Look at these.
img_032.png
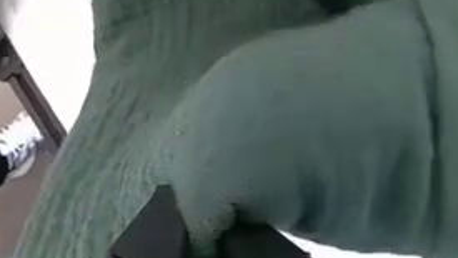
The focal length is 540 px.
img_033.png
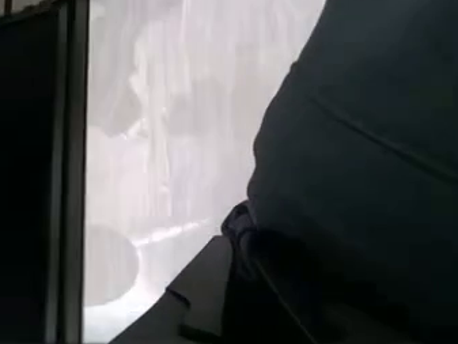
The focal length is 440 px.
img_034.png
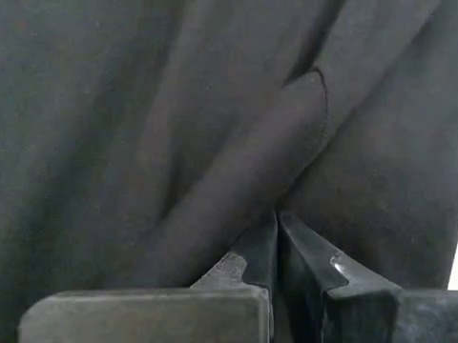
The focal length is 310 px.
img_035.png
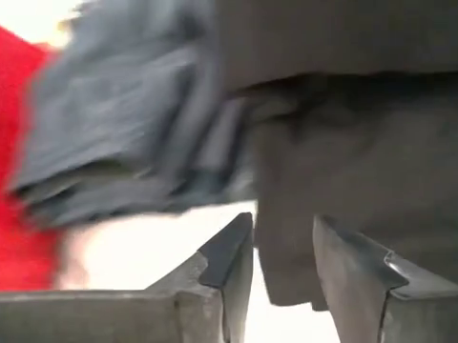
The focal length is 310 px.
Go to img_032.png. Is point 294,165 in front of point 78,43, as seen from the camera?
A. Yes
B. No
A
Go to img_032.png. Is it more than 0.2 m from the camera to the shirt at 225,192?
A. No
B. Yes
A
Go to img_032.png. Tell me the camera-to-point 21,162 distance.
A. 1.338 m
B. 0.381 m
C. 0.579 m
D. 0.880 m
A
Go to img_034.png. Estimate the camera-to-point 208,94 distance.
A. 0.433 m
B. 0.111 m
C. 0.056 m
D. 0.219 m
B
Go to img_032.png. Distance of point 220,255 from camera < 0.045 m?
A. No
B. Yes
A
